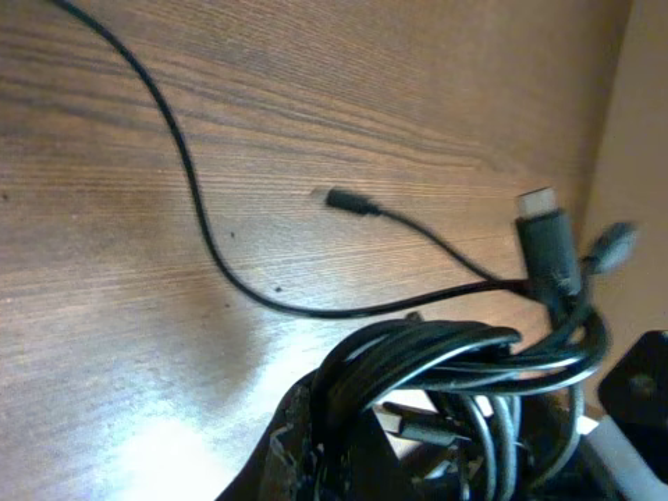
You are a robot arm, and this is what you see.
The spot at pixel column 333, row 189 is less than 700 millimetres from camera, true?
yes
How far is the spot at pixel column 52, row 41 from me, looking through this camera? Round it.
17 centimetres
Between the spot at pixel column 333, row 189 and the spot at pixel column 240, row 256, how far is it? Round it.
8 centimetres
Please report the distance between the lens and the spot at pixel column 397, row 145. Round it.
35 centimetres
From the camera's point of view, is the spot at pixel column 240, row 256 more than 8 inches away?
yes
